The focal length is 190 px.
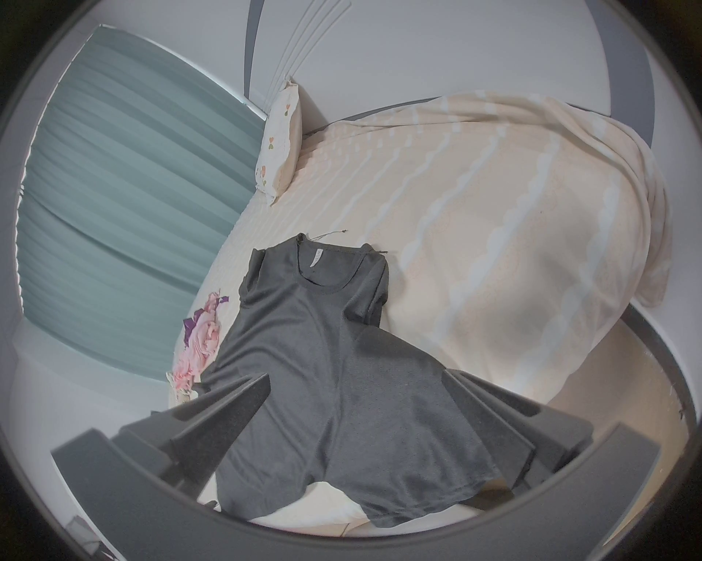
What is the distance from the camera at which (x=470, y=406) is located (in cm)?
6.1

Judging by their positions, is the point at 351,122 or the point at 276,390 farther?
the point at 351,122

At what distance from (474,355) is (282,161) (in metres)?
0.687

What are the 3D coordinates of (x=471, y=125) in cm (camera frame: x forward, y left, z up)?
(20.1, -18.1, 23.0)

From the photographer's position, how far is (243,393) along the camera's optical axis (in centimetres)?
6.7

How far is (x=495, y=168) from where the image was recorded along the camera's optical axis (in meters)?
0.159

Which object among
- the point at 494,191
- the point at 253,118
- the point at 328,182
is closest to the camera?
the point at 494,191

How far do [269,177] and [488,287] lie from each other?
0.701 metres

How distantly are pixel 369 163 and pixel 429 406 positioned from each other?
382mm

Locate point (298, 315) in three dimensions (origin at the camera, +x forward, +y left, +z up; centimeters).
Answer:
(27.1, 7.6, -5.0)

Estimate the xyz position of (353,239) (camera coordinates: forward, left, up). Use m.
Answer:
(0.265, -0.004, 0.058)

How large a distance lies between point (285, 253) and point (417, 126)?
0.355m

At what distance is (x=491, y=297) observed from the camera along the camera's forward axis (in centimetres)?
12.9

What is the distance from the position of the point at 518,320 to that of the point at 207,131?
6.002 ft

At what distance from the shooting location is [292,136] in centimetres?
51.9

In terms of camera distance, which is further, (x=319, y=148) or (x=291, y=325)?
(x=319, y=148)

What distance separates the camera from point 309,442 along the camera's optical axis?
0.171 metres

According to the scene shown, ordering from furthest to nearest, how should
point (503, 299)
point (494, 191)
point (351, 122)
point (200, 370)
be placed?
1. point (200, 370)
2. point (351, 122)
3. point (494, 191)
4. point (503, 299)

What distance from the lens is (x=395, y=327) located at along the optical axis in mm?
173

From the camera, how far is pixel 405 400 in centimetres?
13.2

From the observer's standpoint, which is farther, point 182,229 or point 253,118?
point 182,229

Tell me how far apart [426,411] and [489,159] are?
26.9 centimetres

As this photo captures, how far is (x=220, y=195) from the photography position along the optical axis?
4.122 ft
